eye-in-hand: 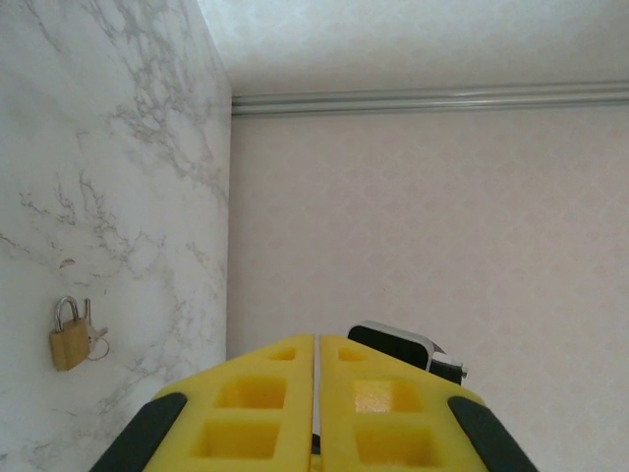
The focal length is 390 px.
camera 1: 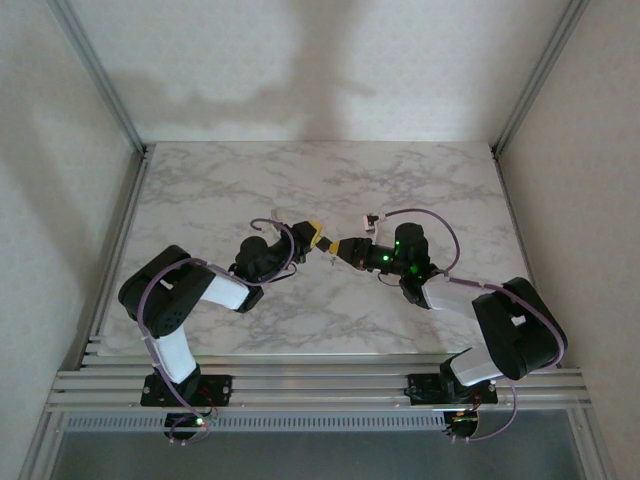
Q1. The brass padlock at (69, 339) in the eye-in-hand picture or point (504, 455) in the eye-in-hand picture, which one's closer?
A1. point (504, 455) in the eye-in-hand picture

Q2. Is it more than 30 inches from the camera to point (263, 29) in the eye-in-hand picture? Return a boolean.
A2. false

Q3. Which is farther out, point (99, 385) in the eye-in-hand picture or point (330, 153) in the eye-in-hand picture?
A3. point (330, 153) in the eye-in-hand picture

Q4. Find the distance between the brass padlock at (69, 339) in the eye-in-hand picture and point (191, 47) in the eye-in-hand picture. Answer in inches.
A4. 16.1 inches

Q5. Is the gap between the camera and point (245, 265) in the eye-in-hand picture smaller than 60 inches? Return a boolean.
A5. true

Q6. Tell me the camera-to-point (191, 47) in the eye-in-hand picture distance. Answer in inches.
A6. 19.7 inches

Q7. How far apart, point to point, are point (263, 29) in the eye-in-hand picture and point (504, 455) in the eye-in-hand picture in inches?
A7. 25.4 inches

